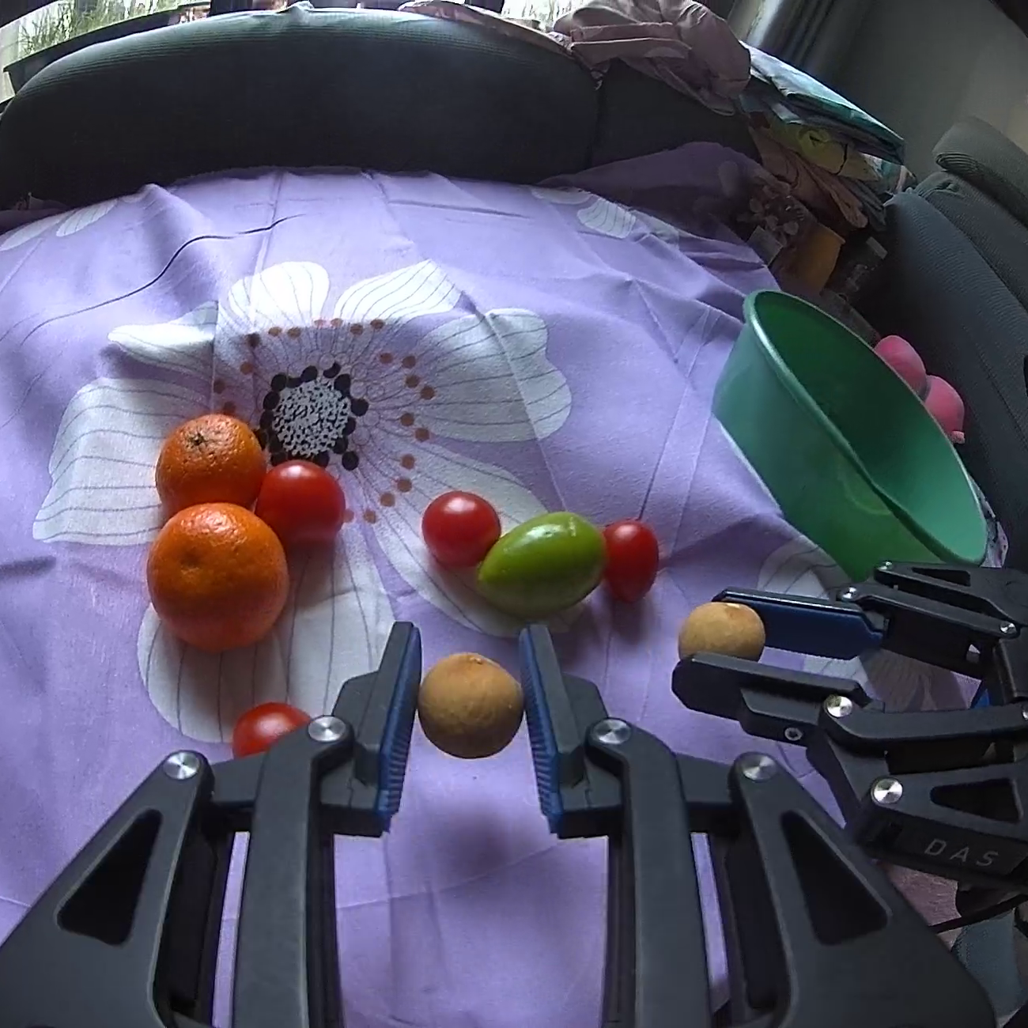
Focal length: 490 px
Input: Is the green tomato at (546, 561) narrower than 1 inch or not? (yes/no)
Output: No.
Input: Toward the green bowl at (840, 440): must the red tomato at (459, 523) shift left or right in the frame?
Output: Right.
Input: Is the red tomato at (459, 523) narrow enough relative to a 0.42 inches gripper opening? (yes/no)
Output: No.
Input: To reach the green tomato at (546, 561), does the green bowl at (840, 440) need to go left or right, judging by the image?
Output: Left.
